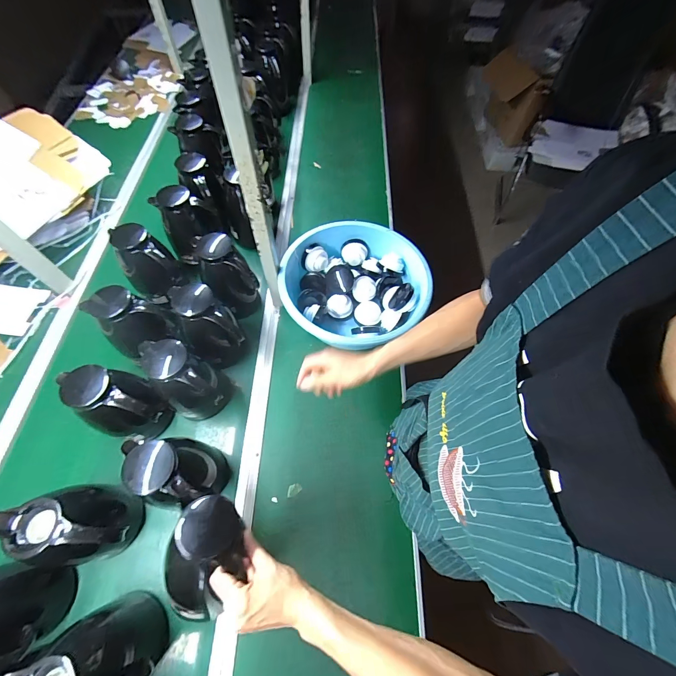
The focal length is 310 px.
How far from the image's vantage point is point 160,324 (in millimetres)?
729

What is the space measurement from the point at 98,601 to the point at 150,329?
53.7 cm

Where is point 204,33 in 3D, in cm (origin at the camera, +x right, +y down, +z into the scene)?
(-15.3, -35.0, 36.0)

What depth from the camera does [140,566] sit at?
613 millimetres

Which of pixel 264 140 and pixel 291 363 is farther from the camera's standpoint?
pixel 264 140

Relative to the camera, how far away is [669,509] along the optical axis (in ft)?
0.48

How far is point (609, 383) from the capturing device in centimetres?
16.2

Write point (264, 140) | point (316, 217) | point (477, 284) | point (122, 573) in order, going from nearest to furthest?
point (122, 573)
point (264, 140)
point (316, 217)
point (477, 284)

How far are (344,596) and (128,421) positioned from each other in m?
0.54

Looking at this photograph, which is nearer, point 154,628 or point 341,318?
point 154,628

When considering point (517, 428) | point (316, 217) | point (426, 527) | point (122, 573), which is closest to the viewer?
point (517, 428)

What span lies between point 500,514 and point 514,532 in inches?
0.64

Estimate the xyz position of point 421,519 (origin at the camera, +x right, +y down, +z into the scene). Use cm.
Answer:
(13.2, 28.7, 49.6)

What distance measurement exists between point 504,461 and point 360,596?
0.49 metres

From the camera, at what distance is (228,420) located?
0.76 meters

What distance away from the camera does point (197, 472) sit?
0.58 m

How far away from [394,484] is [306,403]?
0.29 meters

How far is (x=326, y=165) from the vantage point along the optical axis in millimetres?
1222

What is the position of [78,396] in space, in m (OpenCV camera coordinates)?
(-0.451, 0.102, 0.545)

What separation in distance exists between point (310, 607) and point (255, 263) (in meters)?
0.84

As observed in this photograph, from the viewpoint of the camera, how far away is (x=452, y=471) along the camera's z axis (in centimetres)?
36.3

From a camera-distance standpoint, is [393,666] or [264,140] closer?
[393,666]

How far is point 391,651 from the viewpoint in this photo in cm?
34.0
